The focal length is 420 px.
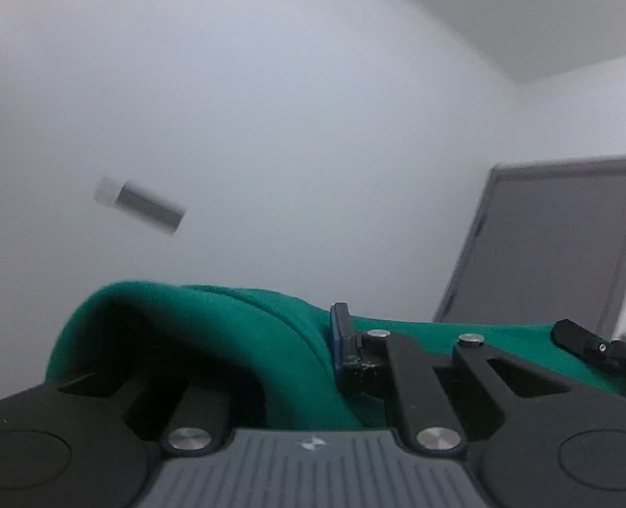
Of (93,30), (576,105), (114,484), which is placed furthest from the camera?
(576,105)

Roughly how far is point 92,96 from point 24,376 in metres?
1.20

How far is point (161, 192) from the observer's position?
5.138ft

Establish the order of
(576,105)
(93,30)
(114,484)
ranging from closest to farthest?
(114,484) → (93,30) → (576,105)

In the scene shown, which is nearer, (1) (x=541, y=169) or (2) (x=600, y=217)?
(2) (x=600, y=217)

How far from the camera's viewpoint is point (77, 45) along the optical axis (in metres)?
1.37

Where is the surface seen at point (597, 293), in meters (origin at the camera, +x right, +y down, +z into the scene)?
(1.112, 0.179, 1.394)

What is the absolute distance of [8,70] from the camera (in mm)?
1289

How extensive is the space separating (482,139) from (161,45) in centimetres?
164.7

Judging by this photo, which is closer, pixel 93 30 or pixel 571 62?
pixel 93 30

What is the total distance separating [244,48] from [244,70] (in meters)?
0.10

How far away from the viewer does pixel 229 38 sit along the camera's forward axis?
1581mm

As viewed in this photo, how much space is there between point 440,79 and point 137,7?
149.1 cm

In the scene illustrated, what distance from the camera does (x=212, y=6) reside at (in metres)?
1.54

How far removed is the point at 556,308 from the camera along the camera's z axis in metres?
1.54

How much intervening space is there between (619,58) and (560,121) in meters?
0.50

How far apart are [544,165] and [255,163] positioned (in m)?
1.39

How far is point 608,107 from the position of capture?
5.140ft

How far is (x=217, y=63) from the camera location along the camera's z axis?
62.17 inches

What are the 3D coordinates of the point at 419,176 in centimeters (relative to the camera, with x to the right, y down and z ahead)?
(50.7, -36.3, 195.5)

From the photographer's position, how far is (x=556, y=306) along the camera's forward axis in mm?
1546

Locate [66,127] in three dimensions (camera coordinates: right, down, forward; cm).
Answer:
(-97.1, -47.8, 141.2)

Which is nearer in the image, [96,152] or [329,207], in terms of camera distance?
[96,152]
